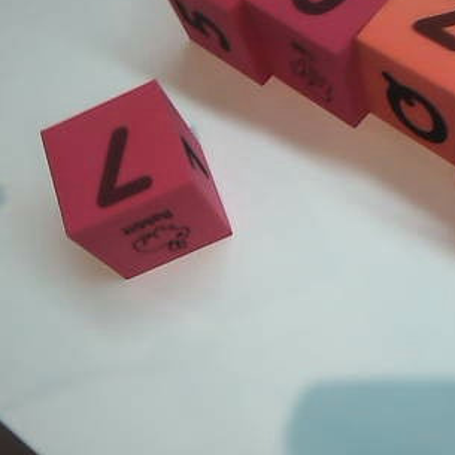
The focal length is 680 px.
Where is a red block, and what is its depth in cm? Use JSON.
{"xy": [140, 203], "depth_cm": 24.5}
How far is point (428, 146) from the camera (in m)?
0.280
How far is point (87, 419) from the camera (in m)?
0.271
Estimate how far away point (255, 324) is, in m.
0.271
